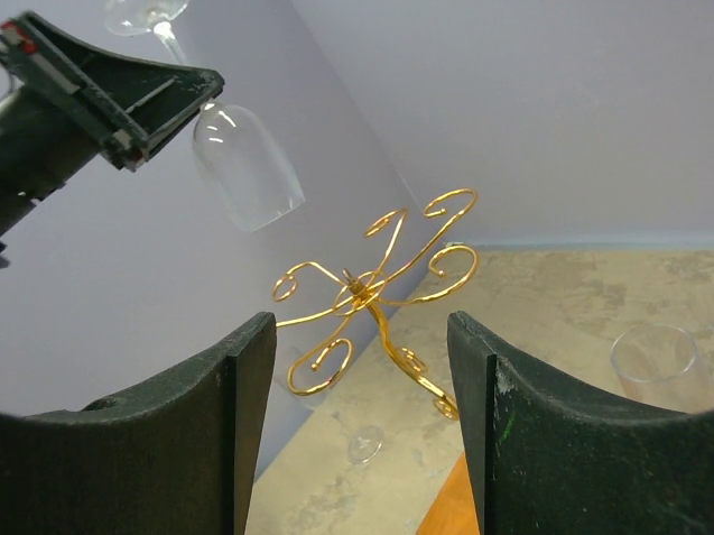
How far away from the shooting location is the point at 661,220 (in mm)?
655

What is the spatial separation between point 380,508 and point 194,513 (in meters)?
0.588

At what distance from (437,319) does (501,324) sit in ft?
0.486

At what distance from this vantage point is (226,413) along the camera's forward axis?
9.7cm

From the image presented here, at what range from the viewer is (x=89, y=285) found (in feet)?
2.285

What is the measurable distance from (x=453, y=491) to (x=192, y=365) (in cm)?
51.4

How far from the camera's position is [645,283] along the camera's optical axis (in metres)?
0.619

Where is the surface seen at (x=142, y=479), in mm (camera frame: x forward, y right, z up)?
(62, -30, -30)

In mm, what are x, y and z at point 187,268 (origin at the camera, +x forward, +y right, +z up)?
(770, -295, -2)

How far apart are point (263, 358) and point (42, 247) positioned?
0.701m

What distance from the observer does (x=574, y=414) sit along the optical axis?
0.208ft

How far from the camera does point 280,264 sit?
858 mm

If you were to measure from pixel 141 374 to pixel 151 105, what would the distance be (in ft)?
1.828

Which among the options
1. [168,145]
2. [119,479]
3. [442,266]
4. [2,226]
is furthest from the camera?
[442,266]

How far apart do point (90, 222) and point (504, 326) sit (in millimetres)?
689

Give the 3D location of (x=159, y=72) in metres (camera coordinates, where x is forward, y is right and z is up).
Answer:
(0.315, -0.141, 0.139)

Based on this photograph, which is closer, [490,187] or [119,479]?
[119,479]

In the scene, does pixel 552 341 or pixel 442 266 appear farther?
pixel 442 266

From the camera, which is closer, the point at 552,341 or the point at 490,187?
the point at 552,341

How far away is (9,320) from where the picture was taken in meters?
0.646

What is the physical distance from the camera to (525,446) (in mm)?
77

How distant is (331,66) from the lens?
90.6 cm

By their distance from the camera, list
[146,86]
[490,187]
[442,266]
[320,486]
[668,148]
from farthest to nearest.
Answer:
[442,266] → [490,187] → [320,486] → [668,148] → [146,86]
